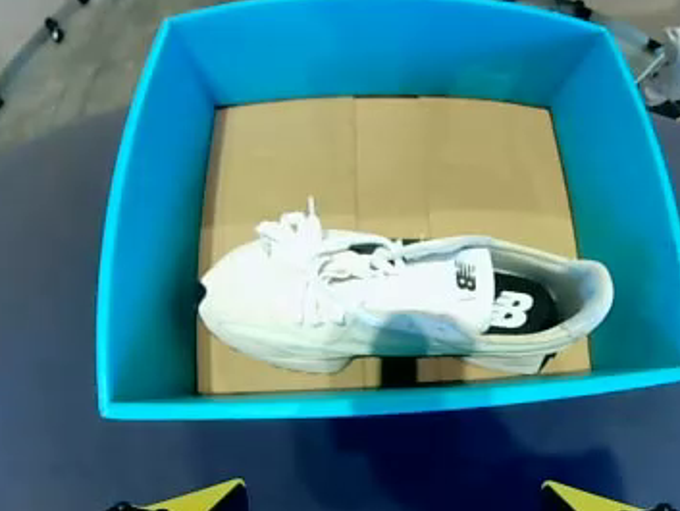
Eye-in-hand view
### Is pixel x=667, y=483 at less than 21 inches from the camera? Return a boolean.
true

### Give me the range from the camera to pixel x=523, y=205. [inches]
14.1

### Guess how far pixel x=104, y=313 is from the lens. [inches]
8.1

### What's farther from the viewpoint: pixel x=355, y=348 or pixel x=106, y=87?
pixel x=106, y=87

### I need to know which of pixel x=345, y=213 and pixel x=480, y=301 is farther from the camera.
pixel x=345, y=213

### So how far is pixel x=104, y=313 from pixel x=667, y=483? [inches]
20.5

